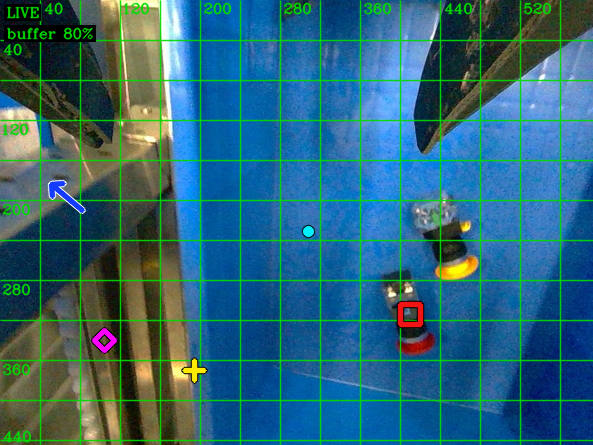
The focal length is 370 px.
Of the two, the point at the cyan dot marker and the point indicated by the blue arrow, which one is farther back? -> It would be the point at the cyan dot marker.
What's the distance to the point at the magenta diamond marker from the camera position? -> The depth is 51.2 centimetres.
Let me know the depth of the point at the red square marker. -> The point at the red square marker sits about 35.4 centimetres away.
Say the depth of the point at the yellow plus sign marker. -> That's 27.1 centimetres.
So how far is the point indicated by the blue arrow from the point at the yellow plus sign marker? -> Just about 16.5 centimetres.
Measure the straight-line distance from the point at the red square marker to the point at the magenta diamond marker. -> Close to 41.8 centimetres.
